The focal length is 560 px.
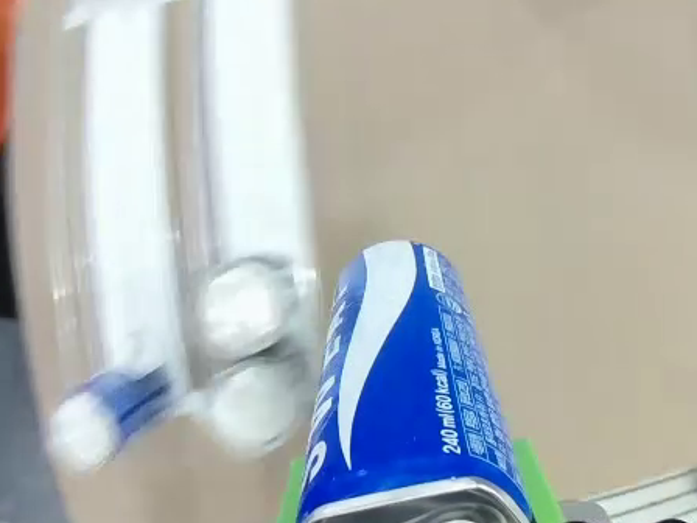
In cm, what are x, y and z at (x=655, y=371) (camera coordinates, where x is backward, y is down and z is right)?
(-46.4, 9.9, 28.4)

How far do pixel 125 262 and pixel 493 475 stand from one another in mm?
418

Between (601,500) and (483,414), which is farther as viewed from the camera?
(601,500)

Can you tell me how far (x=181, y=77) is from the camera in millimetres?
459

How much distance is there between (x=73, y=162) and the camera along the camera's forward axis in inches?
18.10

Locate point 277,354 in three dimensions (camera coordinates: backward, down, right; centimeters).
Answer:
(-33.9, 5.6, -4.3)

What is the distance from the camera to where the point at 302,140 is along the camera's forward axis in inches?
18.28

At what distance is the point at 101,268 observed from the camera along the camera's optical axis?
45.7 cm

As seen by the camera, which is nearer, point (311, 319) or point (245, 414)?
point (245, 414)

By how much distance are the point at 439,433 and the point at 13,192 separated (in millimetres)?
496

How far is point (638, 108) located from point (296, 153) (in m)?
0.313

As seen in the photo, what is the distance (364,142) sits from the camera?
46.5cm

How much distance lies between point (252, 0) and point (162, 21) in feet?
0.271

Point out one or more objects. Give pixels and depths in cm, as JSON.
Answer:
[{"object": "blurred dispenser", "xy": [189, 137], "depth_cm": 46.0}]

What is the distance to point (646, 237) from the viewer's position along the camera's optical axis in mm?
464

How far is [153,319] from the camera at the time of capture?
0.457 m

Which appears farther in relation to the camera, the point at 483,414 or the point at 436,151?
the point at 436,151

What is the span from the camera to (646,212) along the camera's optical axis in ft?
1.521
